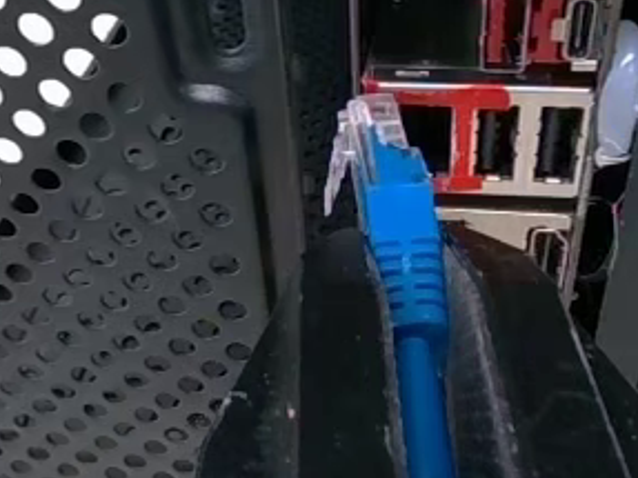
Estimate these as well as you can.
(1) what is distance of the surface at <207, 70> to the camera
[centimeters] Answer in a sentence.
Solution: Seen from the camera, the surface at <207, 70> lies at a depth of 12.3 cm.
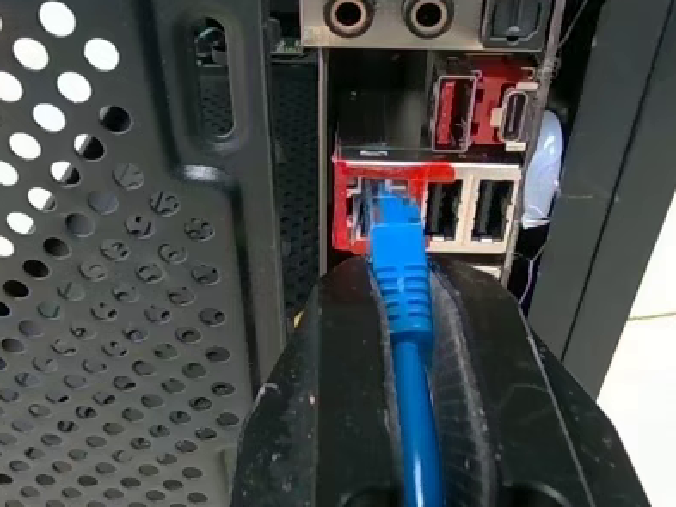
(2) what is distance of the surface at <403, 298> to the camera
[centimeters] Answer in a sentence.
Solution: Seen from the camera, the surface at <403, 298> lies at a depth of 9.3 cm.
